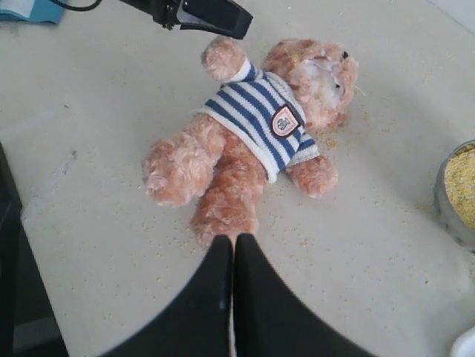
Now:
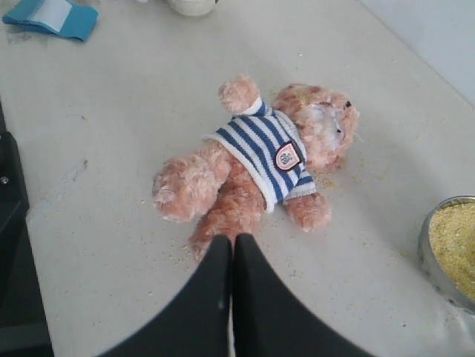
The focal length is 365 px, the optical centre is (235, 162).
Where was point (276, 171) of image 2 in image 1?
[274, 138]
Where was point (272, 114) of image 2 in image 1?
[263, 77]
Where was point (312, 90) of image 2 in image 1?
[304, 44]
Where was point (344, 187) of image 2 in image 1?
[350, 145]
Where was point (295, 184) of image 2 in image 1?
[296, 150]
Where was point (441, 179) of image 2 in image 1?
[452, 123]
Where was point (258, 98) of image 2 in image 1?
[245, 61]
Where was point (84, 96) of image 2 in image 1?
[65, 83]
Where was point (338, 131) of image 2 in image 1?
[337, 86]
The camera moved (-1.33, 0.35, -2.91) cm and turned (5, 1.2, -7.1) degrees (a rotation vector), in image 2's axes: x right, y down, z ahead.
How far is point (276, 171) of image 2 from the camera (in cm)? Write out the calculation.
Same point in image 1: (274, 138)
Lens distortion: small
Corrected for the turn = (274, 138) rotated by (-5, -1.2, 7.1) degrees = (267, 174)
Parallax in x = 267 − 276 = -9 px, too small to triangulate
Estimated depth ≈ 43.9 cm
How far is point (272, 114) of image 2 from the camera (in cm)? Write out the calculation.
Same point in image 1: (263, 77)
Lens distortion: small
Corrected for the turn = (263, 77) rotated by (-5, -1.2, 7.1) degrees = (263, 114)
Parallax in x = 263 − 272 = -9 px, too small to triangulate
Estimated depth ≈ 46.1 cm
